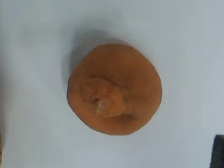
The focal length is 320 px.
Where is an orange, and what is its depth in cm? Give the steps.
Location: (114, 88)
Edges: (83, 58), (147, 122)
Size in the image = √((147 − 83)² + (122 − 58)²) = 91 px
True size ≈ 8.0 cm
Distance from the camera = focal length × true size / size in the image = 320 × 8.0 / 91 = 28.1 cm
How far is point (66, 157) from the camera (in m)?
0.323
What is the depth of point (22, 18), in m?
0.320
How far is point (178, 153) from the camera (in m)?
0.304
